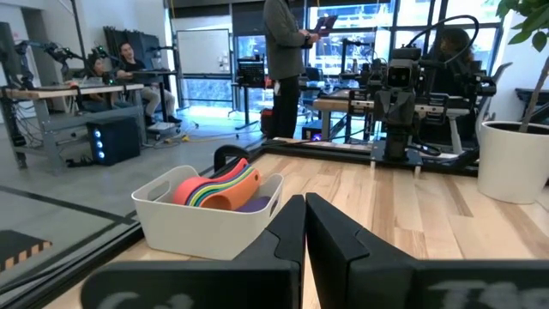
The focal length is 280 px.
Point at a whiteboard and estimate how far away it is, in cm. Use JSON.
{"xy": [202, 44], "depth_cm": 514.3}
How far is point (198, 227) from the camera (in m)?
0.349
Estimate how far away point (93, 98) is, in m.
3.391
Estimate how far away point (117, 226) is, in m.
2.012
